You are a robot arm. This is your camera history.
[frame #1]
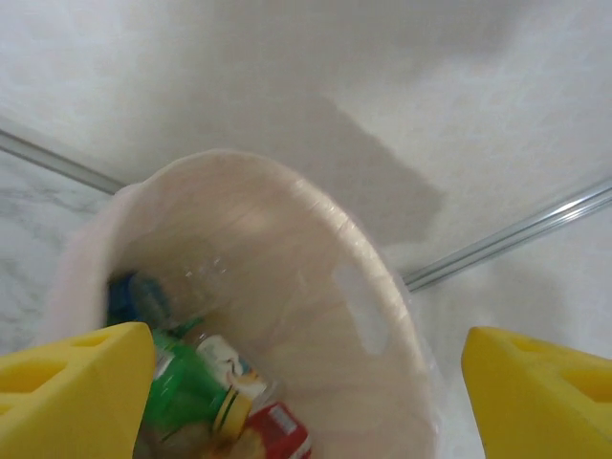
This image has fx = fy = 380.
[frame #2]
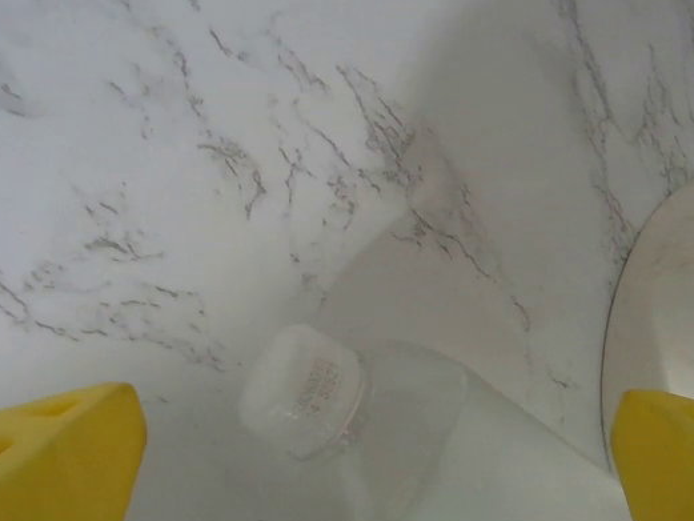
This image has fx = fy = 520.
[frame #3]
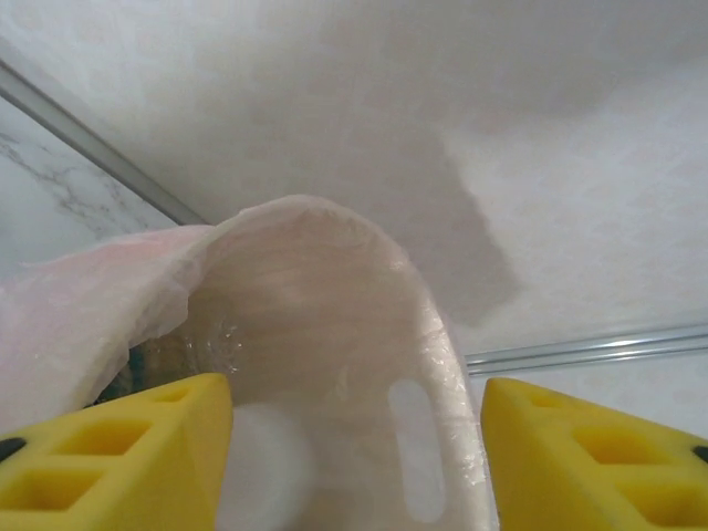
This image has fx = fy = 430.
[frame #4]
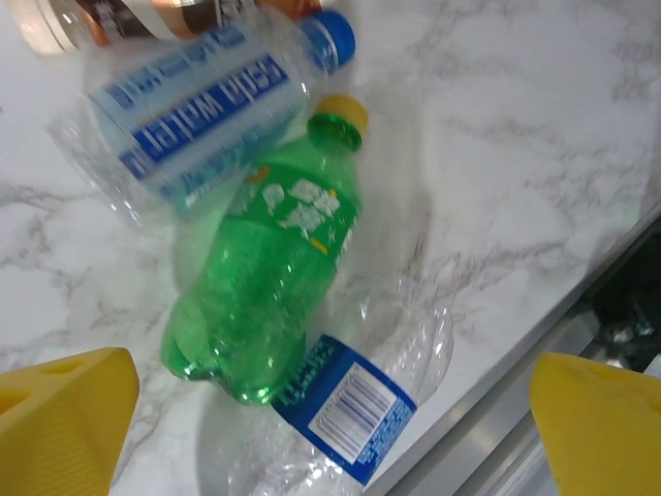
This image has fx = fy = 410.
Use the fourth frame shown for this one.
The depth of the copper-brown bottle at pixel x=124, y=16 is twenty centimetres.
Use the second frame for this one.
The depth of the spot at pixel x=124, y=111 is fifteen centimetres.
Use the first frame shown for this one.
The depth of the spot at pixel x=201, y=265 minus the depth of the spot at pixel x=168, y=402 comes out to eleven centimetres.
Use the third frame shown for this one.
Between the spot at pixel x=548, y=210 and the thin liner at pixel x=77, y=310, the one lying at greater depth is the spot at pixel x=548, y=210.
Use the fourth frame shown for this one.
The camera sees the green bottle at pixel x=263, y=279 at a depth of seventeen centimetres.
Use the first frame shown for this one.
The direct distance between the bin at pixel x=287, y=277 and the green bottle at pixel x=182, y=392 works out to fifteen centimetres.
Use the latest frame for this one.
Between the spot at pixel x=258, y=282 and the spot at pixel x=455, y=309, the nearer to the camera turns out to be the spot at pixel x=258, y=282.
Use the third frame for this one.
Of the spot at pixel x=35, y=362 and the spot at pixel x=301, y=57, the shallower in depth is the spot at pixel x=35, y=362.
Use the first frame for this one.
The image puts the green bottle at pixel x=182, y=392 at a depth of twenty-seven centimetres.
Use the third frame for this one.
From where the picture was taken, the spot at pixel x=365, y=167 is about forty-three centimetres away.
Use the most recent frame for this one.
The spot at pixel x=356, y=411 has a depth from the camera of seventeen centimetres.
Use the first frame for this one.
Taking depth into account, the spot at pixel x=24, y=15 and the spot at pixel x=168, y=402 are thirty-nine centimetres apart.
